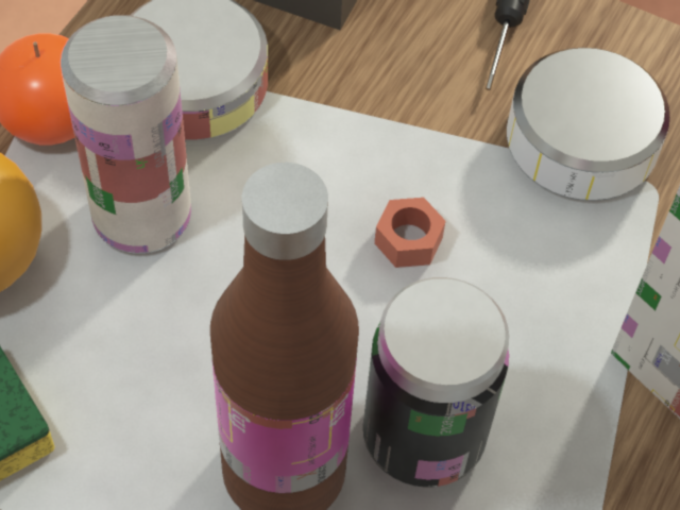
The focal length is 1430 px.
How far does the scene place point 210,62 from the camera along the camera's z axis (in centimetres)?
77.6

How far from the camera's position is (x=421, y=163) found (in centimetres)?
78.9

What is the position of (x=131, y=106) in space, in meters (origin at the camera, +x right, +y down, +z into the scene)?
(-0.094, -0.067, 0.643)

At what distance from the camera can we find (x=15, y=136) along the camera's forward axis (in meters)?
0.789

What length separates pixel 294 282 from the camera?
514 mm

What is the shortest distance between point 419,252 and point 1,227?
212 millimetres

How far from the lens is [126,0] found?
33.27 inches

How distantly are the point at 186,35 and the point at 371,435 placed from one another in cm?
25.5

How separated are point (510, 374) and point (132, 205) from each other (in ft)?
0.682

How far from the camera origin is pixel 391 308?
617 millimetres

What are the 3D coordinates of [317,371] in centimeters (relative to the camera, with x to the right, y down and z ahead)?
(-0.9, 4.5, 55.4)

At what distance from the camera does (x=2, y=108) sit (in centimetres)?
75.2

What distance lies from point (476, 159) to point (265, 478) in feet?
0.810

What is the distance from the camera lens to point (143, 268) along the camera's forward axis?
74.6 cm

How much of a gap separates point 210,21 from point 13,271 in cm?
18.7

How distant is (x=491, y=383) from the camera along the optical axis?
612mm

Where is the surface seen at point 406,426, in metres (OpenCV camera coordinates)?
(0.029, 0.076, 0.632)
